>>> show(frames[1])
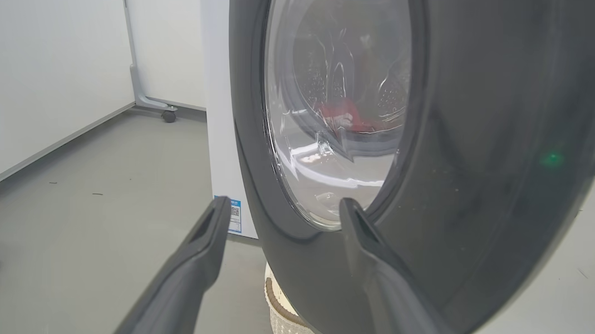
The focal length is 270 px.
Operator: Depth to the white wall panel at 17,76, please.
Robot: 68.9 centimetres
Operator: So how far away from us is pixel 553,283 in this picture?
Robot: 71.3 centimetres
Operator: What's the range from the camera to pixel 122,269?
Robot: 57.8 centimetres
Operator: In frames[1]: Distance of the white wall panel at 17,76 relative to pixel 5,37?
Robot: 10.1 centimetres
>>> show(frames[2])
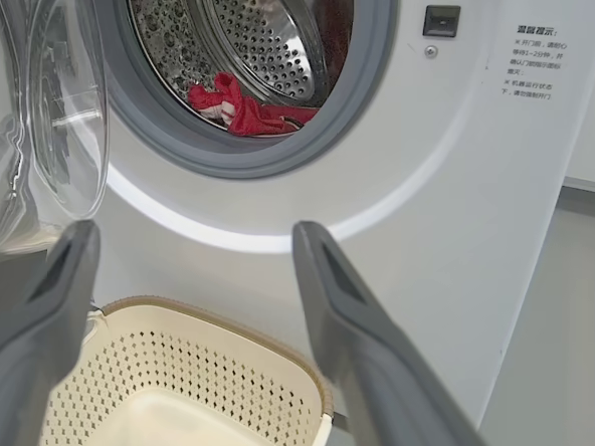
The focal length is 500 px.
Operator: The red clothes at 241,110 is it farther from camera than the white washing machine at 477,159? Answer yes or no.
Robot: yes
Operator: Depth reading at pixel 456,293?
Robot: 46.7 centimetres
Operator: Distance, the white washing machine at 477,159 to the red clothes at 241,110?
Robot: 25.6 centimetres
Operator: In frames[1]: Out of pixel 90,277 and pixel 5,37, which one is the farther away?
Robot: pixel 5,37
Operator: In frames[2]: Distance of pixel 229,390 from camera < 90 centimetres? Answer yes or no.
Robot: yes
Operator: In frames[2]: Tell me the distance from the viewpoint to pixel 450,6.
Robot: 36.9 centimetres
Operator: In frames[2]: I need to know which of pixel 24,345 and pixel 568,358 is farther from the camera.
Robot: pixel 568,358
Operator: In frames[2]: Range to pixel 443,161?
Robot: 40.9 centimetres
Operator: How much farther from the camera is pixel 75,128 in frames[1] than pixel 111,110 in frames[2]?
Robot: 38.9 centimetres
